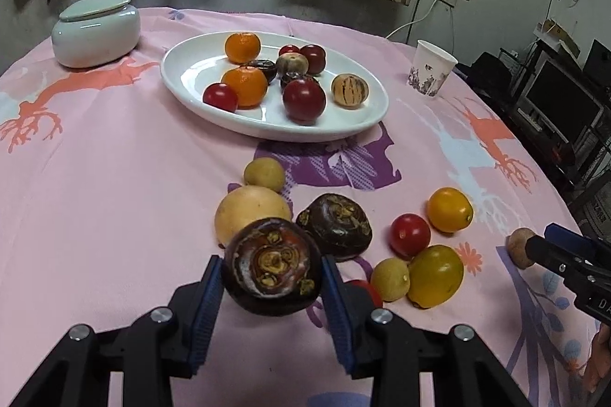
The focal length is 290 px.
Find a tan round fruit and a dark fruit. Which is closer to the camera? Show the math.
Tan round fruit: at (246, 205), depth ≈ 16.0 cm
Dark fruit: at (271, 270), depth ≈ 10.2 cm
Depths: 10.2 < 16.0
Closer to the camera: dark fruit
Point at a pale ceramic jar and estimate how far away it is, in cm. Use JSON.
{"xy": [97, 30], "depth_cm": 27.1}
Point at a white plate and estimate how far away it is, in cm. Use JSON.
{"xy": [194, 63], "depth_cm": 31.3}
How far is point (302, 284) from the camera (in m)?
0.101
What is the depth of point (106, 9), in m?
0.266
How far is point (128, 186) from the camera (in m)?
0.186
